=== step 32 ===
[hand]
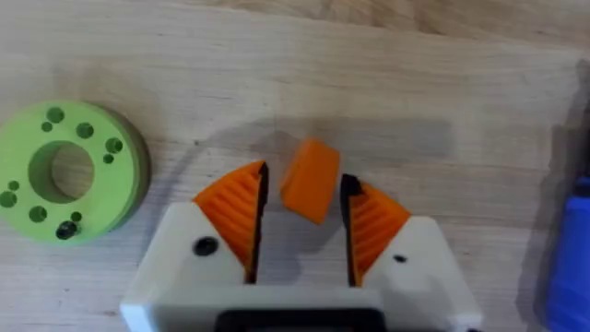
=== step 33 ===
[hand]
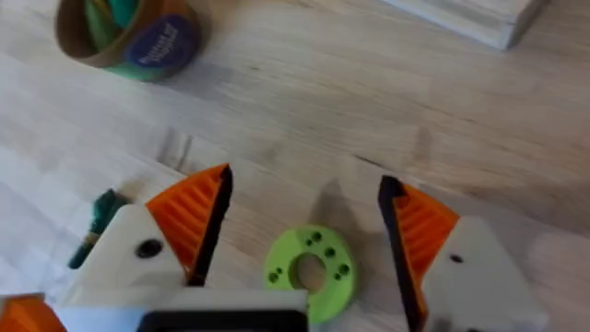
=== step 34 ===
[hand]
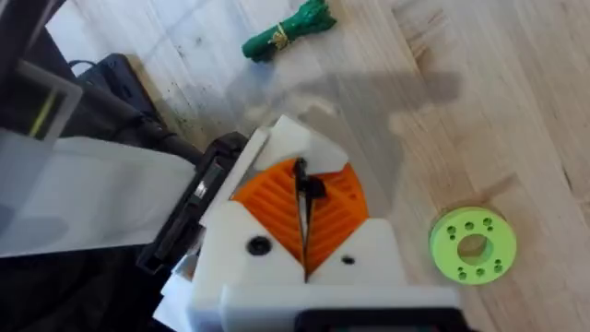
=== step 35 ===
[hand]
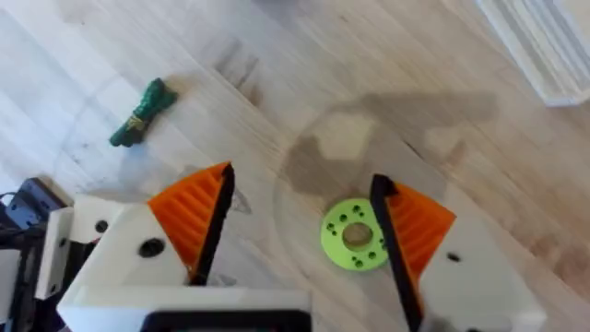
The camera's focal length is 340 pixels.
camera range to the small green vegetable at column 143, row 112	16.6 inches
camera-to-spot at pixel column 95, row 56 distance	17.6 inches
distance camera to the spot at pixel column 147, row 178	18.0 inches
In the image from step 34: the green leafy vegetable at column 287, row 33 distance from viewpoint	13.8 inches
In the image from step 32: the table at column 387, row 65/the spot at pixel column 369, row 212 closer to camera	the spot at pixel column 369, row 212
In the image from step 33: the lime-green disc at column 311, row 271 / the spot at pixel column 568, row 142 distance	9.5 inches
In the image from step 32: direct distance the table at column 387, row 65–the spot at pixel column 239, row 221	6.2 inches
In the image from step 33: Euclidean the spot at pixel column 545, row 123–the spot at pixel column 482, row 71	2.6 inches
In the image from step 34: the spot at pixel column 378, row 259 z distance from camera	5.3 inches
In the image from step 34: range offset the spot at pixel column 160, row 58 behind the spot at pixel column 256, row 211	9.0 inches
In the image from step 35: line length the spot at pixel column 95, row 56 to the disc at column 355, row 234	16.2 inches
